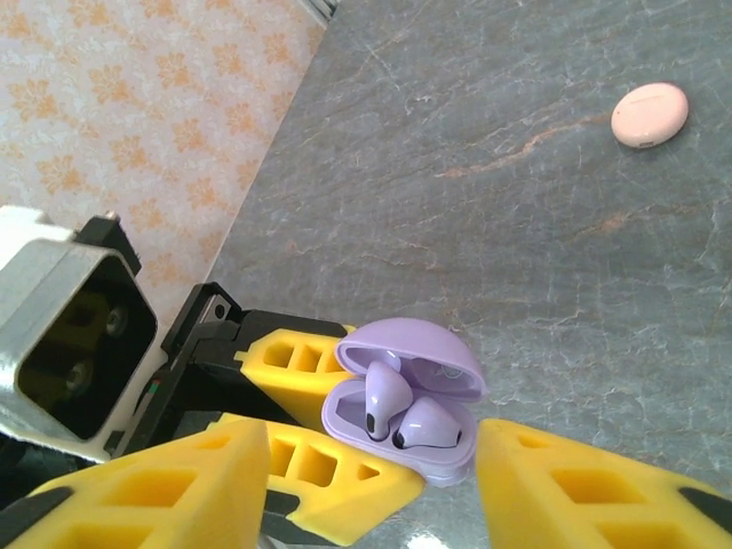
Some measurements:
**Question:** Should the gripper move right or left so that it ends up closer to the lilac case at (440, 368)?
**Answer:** Right

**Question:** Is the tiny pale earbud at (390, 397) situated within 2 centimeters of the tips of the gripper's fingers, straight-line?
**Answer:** No

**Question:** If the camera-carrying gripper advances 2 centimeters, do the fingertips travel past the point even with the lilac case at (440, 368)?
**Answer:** No

